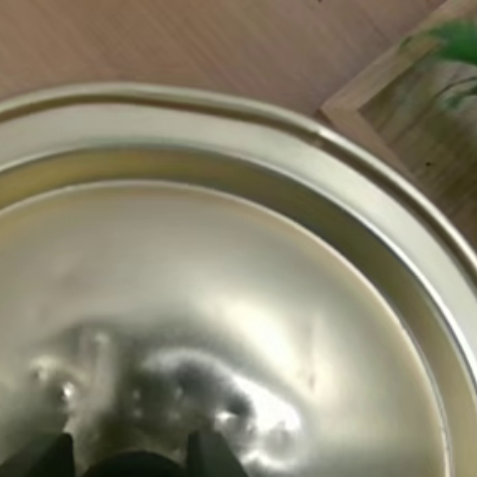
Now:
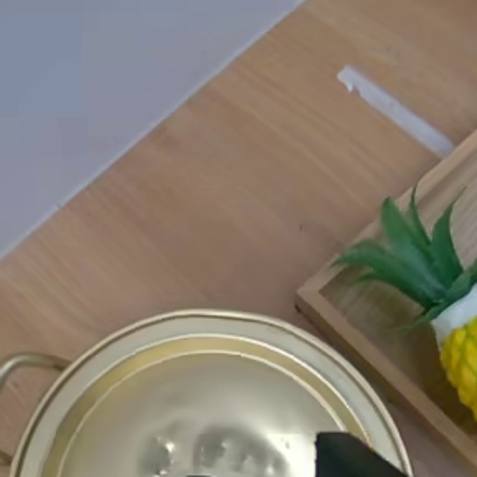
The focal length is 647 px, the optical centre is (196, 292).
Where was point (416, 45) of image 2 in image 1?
out of view
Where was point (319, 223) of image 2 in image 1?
out of view
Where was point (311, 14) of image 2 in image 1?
out of view
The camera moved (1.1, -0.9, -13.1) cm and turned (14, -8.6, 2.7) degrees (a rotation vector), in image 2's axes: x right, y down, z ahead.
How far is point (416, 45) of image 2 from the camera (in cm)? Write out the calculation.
Match in image 1: out of view, so can't triangulate
Depth ≈ 35.5 cm
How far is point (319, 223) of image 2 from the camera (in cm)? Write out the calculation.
Match in image 1: out of view, so can't triangulate
Depth ≈ 33.4 cm
